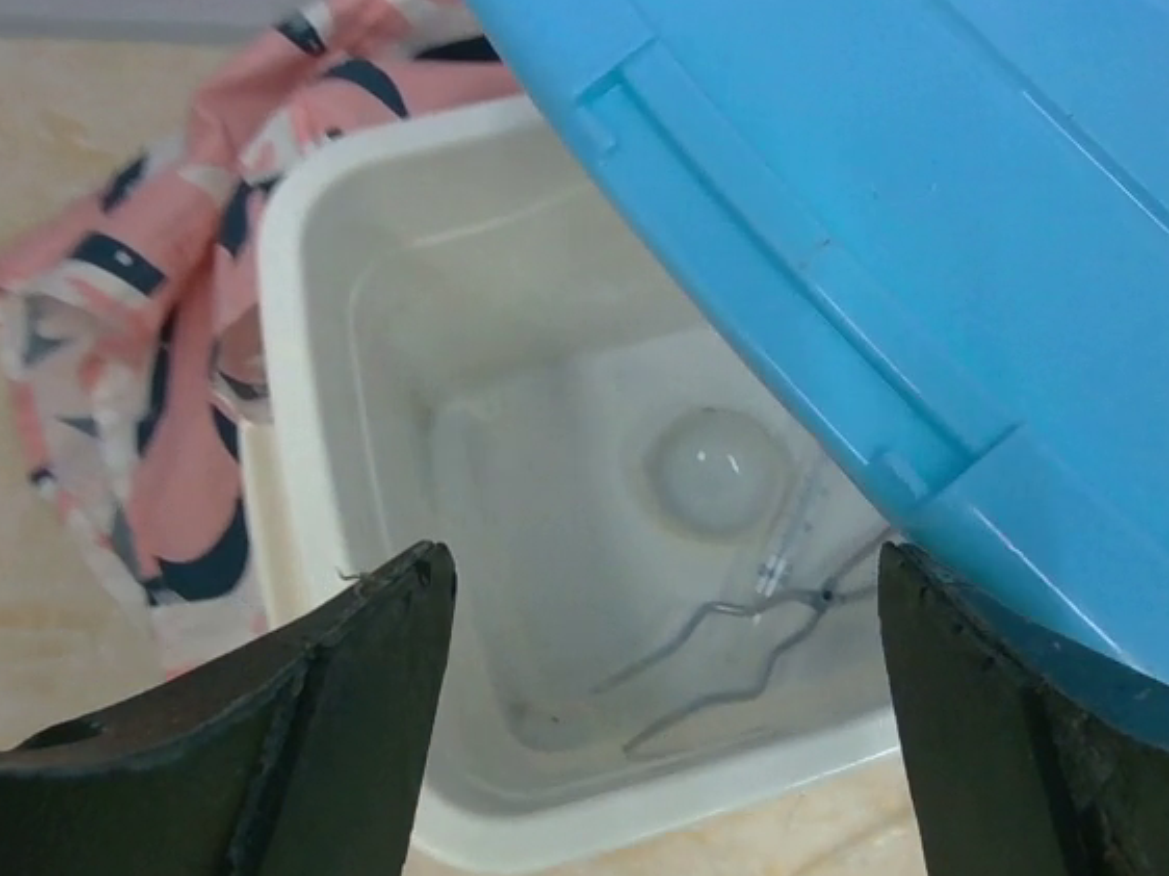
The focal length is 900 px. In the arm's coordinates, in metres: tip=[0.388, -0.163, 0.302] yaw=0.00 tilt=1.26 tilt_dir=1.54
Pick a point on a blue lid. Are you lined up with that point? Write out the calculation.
Blue lid: pixel (1086, 221)
Where the gripper would land if lowered vertically: (611, 726)
Error right in the picture ≈ 0.069 m
Error up in the picture ≈ 0.054 m
Picture right, in the arm's axes = (cos(yaw), sin(yaw)) = (cos(0.00), sin(0.00)) = (1.000, 0.000)
Picture up, in the arm's axes = (-sin(yaw), cos(yaw)) = (0.000, 1.000)
Move = error right * picture right + error up * picture up = 0.069 * (1.000, 0.000) + 0.054 * (0.000, 1.000) = (0.069, 0.054) m
Target = tip + move = (0.388, -0.163) + (0.069, 0.054) = (0.457, -0.109) m
Distance to move = sqrt(0.069^2 + 0.054^2) = 0.088 m
Lined up (within 0.02 m)? 0.088 >= 0.02, so no
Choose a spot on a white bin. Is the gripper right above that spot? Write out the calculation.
White bin: pixel (491, 346)
Where the gripper would land if lowered vertically: (611, 726)
Error right in the picture ≈ -0.063 m
Error up in the picture ≈ 0.170 m
Picture right, in the arm's axes = (cos(yaw), sin(yaw)) = (cos(0.00), sin(0.00)) = (1.000, 0.000)
Picture up, in the arm's axes = (-sin(yaw), cos(yaw)) = (0.000, 1.000)
Move = error right * picture right + error up * picture up = -0.063 * (1.000, 0.000) + 0.170 * (0.000, 1.000) = (-0.063, 0.170) m
Target = tip + move = (0.388, -0.163) + (-0.063, 0.170) = (0.325, 0.007) m
Distance to move = sqrt((-0.063)^2 + 0.170^2) = 0.181 m
Lined up (within 0.02 m)? 0.181 >= 0.02, so no
